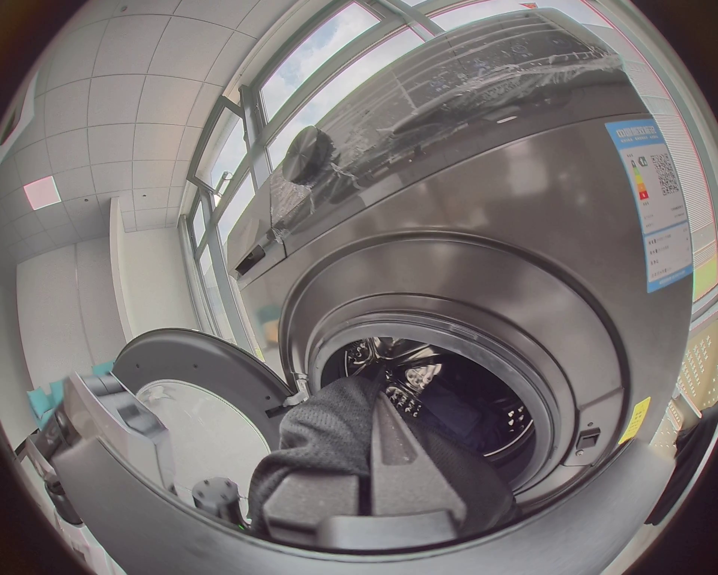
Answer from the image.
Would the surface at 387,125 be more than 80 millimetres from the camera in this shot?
Yes
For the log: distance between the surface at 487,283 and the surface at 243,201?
2194 millimetres
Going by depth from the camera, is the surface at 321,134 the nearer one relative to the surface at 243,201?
Yes
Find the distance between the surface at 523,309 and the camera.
109 millimetres
